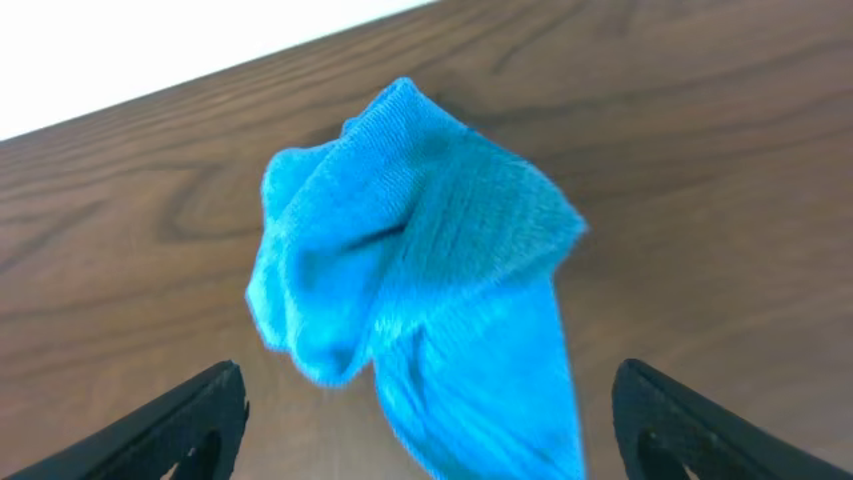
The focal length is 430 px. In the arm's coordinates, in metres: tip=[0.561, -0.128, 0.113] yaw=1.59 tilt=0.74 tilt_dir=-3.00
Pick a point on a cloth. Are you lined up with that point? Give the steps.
Cloth: pixel (421, 228)
Spot straight below the gripper: (451, 385)
Error right in the image ≈ -0.010 m
Error up in the image ≈ 0.064 m
Image right, in the arm's axes = (cos(yaw), sin(yaw)) = (cos(1.59), sin(1.59)) = (-0.019, 1.000)
Image up, in the arm's axes = (-sin(yaw), cos(yaw)) = (-1.000, -0.019)
Move = error right × image right + error up × image up = -0.010 × (-0.019, 1.000) + 0.064 × (-1.000, -0.019) = (-0.064, -0.011) m
Target = tip + move = (0.561, -0.128) + (-0.064, -0.011) = (0.497, -0.139) m
Length of the move = √((-0.064)² + (-0.011)²) = 0.065 m
Lined up (within 0.02 m)? 0.065 ≥ 0.02, so no
